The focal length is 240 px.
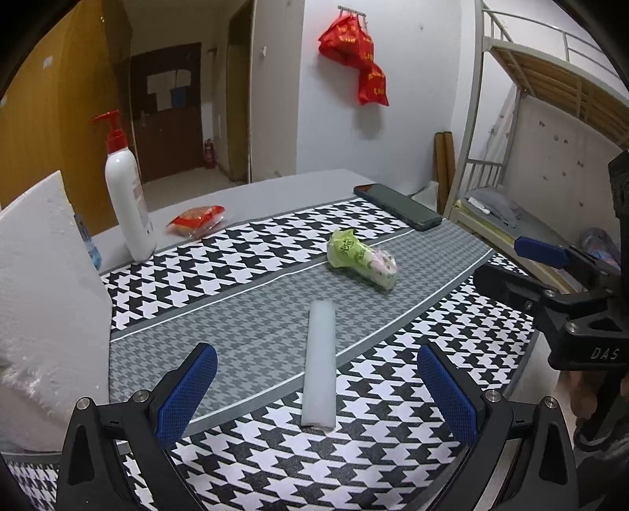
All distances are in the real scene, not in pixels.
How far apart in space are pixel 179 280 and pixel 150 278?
0.144 feet

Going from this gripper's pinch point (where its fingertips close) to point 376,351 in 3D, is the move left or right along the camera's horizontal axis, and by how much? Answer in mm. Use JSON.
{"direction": "right", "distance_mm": 50}

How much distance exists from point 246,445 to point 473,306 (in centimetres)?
25.6

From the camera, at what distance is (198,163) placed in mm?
3112

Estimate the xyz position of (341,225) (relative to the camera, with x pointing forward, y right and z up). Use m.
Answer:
(0.345, 0.037, 0.070)

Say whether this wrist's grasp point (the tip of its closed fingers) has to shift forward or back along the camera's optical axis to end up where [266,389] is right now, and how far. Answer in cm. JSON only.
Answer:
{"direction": "forward", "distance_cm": 2.9}

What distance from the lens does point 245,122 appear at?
217.5 centimetres

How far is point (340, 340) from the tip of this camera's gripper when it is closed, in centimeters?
7.2

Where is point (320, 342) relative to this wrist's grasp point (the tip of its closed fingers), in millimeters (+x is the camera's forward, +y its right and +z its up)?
(51, 3, -19)

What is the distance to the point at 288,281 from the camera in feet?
0.81

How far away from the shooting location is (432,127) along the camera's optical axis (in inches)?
63.89

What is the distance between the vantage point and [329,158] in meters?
1.35

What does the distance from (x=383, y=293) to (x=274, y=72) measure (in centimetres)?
158.5

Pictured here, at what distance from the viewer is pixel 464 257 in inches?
11.93

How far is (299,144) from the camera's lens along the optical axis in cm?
120.3

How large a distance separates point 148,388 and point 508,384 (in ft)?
1.02

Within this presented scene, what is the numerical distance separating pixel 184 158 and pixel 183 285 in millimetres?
3688

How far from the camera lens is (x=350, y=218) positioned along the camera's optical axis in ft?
1.19

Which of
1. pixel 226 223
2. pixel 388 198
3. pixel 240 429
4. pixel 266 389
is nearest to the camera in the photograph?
pixel 240 429

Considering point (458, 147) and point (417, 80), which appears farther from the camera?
point (458, 147)

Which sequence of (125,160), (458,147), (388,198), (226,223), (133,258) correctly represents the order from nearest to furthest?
1. (125,160)
2. (133,258)
3. (226,223)
4. (388,198)
5. (458,147)

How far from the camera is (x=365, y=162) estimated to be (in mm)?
1507

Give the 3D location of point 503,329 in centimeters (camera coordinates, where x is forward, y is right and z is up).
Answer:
(20.2, 20.5, -6.2)

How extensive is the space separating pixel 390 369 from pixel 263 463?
0.12 m

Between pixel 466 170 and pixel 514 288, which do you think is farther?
pixel 466 170

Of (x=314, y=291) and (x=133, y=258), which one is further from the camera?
(x=133, y=258)

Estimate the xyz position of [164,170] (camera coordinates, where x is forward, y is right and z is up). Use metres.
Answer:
(2.845, -2.268, 1.534)
